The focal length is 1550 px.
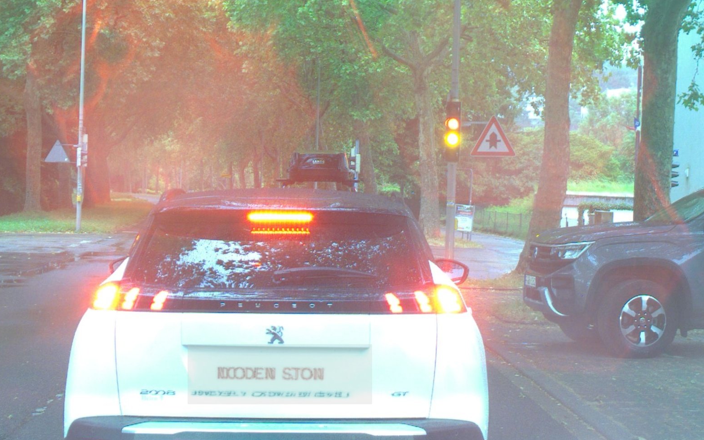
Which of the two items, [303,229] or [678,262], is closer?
[303,229]

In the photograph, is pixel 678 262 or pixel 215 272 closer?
pixel 215 272

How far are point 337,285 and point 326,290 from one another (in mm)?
45

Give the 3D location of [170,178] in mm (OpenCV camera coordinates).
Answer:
(-702, -160, 6003)

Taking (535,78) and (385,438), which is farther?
(535,78)

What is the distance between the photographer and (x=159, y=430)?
6058 millimetres

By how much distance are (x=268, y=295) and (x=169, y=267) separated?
0.40 meters

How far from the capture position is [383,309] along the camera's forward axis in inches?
240

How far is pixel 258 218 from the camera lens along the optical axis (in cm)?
600

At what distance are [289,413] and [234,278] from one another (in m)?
0.55

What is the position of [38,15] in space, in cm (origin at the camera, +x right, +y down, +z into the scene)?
(-1110, -720, 5492)

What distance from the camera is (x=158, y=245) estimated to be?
6.02 m

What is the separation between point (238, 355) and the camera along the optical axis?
19.6 feet

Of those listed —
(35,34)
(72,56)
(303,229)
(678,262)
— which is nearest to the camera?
(303,229)

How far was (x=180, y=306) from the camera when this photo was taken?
603 cm

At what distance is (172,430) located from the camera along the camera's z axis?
5.94m

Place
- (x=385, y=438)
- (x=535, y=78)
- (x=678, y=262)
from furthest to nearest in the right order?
(x=535, y=78) → (x=678, y=262) → (x=385, y=438)

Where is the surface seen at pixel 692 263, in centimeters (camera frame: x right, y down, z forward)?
(328, 41, 1489)

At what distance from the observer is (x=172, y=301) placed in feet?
19.6

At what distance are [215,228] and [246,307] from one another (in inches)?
13.1

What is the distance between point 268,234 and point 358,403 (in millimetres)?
736

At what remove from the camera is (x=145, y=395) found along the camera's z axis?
5.99 metres

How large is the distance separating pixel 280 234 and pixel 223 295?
12.8 inches
